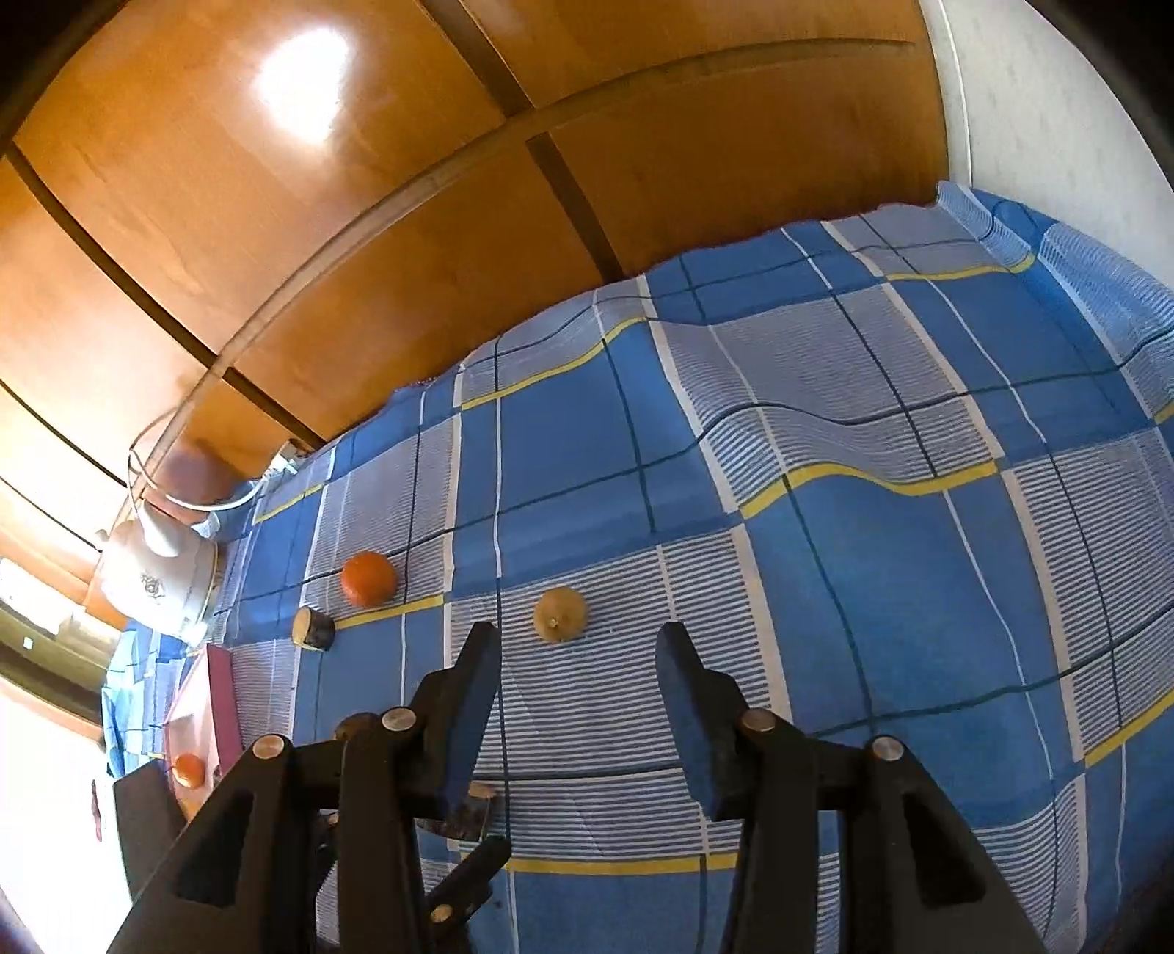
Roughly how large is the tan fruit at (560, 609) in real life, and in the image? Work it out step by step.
Physical size ≈ 2.6 cm
Edge pixels: (560, 586), (560, 642)
Size in pixels = 642 - 586 = 56 px
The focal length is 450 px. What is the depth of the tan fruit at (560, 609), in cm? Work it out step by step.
Distance from the camera = focal length × physical size / size in pixels = 450 × 2.6 / 56 = 20.9 cm
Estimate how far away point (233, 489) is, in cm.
50.4
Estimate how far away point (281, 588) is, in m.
0.354
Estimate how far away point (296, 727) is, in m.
0.269
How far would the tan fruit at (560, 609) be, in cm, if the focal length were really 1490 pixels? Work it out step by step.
Distance from the camera = focal length × physical size / size in pixels = 1490 × 2.6 / 56 = 69.2 cm
